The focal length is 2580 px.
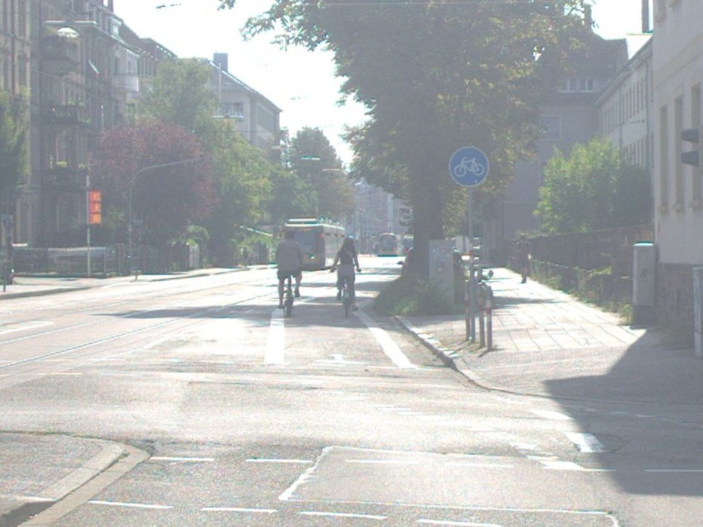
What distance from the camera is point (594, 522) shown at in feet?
49.8

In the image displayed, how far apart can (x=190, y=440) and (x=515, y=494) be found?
4030 mm

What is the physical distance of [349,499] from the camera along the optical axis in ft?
52.4

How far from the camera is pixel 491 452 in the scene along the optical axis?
19510 mm

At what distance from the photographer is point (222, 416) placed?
2286 centimetres

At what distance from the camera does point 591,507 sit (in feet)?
52.1

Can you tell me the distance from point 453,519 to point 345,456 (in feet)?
13.0

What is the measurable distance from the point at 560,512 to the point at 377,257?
37.5m

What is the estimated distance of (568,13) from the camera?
219ft

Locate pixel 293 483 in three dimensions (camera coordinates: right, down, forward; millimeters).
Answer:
(-381, 1421, 16798)

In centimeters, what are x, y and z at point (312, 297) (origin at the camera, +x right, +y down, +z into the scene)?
(-81, 70, 5345)

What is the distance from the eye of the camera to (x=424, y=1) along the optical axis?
194 feet

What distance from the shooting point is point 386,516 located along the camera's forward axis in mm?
15079

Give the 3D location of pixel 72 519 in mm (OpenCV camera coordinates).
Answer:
(-1567, 1434, 14604)

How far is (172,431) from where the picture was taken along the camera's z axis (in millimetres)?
20402
